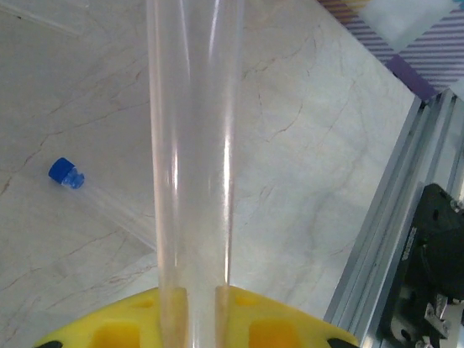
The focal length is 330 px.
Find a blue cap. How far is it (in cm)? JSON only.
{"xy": [59, 170], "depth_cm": 21.4}
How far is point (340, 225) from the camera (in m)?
0.30
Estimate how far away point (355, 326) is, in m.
0.27
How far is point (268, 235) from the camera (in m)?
0.27
